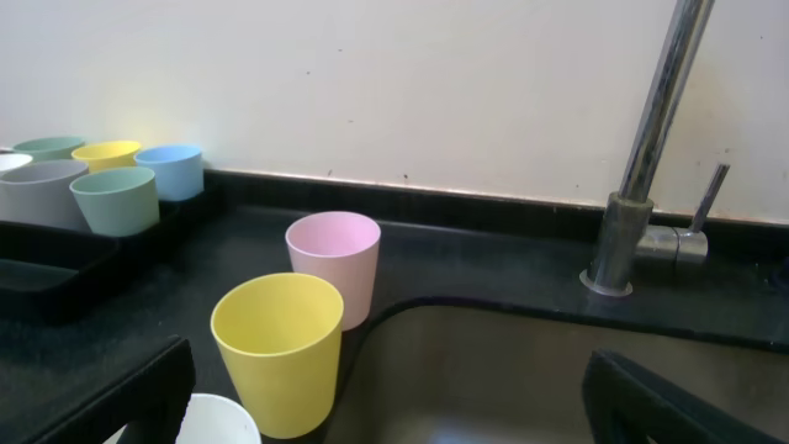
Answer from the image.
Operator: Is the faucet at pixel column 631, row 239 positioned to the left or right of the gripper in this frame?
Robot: Right, no doubt.
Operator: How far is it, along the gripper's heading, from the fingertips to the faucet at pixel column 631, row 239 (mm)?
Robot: 238 mm ahead.
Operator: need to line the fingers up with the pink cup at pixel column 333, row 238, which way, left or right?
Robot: For the pink cup at pixel column 333, row 238, it's left.
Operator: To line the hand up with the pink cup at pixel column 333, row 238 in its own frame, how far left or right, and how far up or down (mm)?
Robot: You'd move 56 mm left and 102 mm down.
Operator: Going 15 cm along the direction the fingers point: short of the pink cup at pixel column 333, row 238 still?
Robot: yes
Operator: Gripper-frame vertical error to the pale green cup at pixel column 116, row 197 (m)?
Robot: Move the gripper 0.085 m down.
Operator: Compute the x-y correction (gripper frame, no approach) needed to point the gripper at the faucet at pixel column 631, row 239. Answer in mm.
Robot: You'd move 207 mm right and 106 mm down.
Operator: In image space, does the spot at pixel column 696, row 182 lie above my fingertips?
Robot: Yes.
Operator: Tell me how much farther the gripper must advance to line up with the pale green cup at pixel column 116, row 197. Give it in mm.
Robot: 274 mm more.
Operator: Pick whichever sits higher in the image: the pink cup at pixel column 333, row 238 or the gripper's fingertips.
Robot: The pink cup at pixel column 333, row 238 is higher in the image.
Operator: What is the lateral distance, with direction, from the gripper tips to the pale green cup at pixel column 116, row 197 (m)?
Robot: 0.271 m left, more or less.
